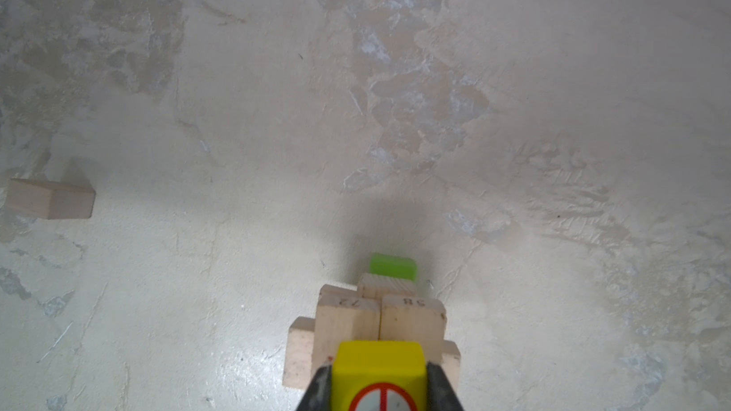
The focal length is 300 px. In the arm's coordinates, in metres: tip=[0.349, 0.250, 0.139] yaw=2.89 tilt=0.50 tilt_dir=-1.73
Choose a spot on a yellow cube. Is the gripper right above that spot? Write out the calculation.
Yellow cube: at (378, 400)
Spot straight below the gripper: (374, 389)
Offset right in the image ≈ 0.002 m
Offset up in the image ≈ 0.001 m
Image right, in the arm's axes = (cos(yaw), sin(yaw)) = (cos(2.89), sin(2.89)) = (-0.969, 0.249)
Image up, in the arm's axes = (-sin(yaw), cos(yaw)) = (-0.249, -0.969)
Move = offset right × image right + offset up × image up = 0.002 × (-0.969, 0.249) + 0.001 × (-0.249, -0.969) = (-0.002, 0.000) m
Goal = tip + move = (0.349, 0.250) + (-0.002, 0.000) = (0.347, 0.250) m
Distance to move = √((-0.002)² + 0.000²) = 0.002 m
Lined up (within 0.02 m)? 0.002 < 0.02, so yes
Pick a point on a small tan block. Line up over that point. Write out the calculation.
Small tan block: at (414, 318)
Spot straight below the gripper: (374, 389)
Offset right in the image ≈ 0.015 m
Offset up in the image ≈ 0.015 m
Image right, in the arm's axes = (cos(yaw), sin(yaw)) = (cos(2.89), sin(2.89)) = (-0.969, 0.249)
Image up, in the arm's axes = (-sin(yaw), cos(yaw)) = (-0.249, -0.969)
Move = offset right × image right + offset up × image up = 0.015 × (-0.969, 0.249) + 0.015 × (-0.249, -0.969) = (-0.018, -0.011) m
Goal = tip + move = (0.349, 0.250) + (-0.018, -0.011) = (0.331, 0.239) m
Distance to move = √((-0.018)² + (-0.011)²) = 0.021 m
Lined up already (within 0.02 m)? 0.021 ≥ 0.02, so no
